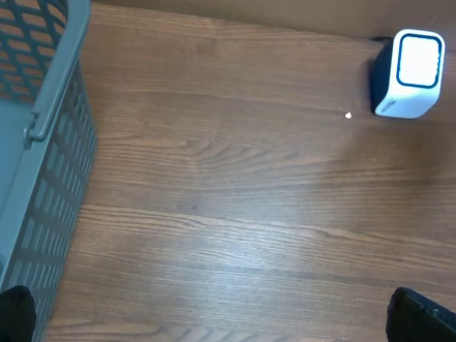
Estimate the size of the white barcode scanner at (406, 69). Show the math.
Real size ≈ 14.1 cm
Edge pixels: (401, 117), (411, 29)
Size in pixels = sqrt((411 - 401)^2 + (117 - 29)^2) = 89 px
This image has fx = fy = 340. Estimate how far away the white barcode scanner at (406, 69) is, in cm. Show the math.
Depth = focal length * real size / size in pixels = 340 * 14.1 / 89 = 53.9 cm
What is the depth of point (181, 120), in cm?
56.5
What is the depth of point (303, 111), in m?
0.589
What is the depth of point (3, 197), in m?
0.500
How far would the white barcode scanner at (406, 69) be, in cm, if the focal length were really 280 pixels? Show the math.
Depth = focal length * real size / size in pixels = 280 * 14.1 / 89 = 44.4 cm
